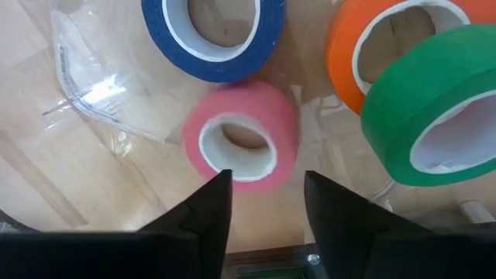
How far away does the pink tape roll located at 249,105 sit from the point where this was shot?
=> It's about 12.9 centimetres away.
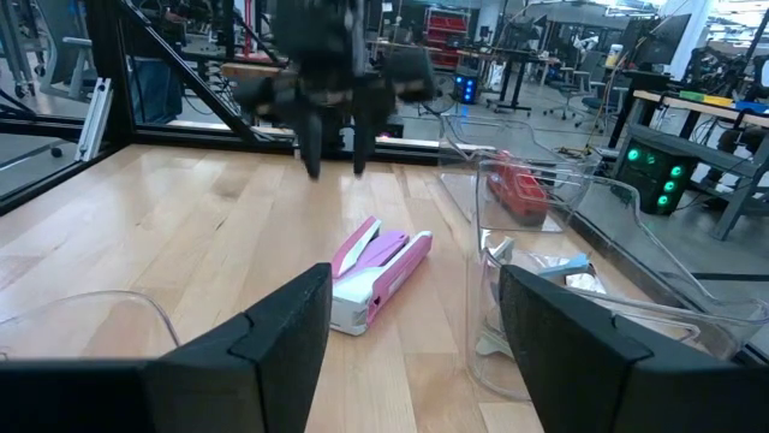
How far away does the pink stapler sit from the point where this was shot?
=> It's about 36.3 centimetres away.
